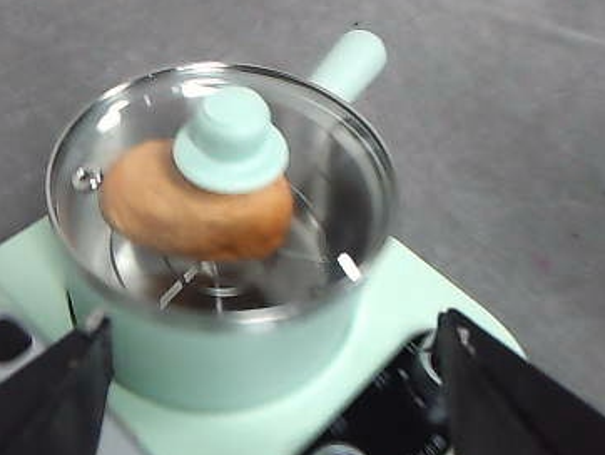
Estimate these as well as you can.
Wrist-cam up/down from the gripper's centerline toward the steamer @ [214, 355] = down
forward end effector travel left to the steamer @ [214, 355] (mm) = 160
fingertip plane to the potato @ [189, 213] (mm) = 200
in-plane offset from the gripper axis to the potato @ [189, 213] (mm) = left: 40, down: 71
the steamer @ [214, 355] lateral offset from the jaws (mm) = left: 27
